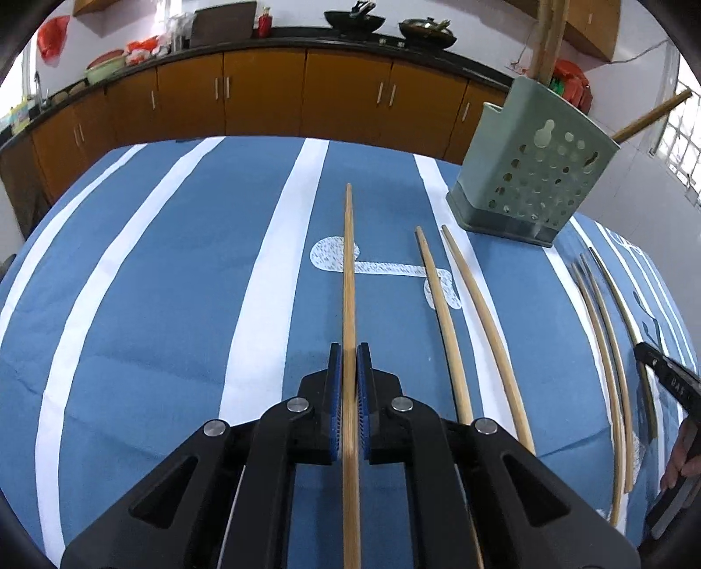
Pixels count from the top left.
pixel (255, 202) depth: 198 mm
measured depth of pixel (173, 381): 105 mm
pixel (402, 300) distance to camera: 159 mm
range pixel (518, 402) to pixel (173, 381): 183 mm
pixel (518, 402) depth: 122 mm
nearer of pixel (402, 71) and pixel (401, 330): pixel (401, 330)
